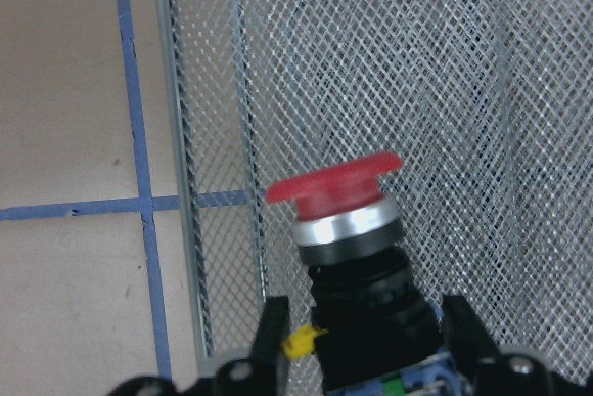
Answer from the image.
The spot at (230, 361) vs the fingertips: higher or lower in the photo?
lower

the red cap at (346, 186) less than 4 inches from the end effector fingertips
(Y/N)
Y

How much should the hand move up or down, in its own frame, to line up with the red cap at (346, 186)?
1.7 inches up

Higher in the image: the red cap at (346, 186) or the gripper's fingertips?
the red cap at (346, 186)

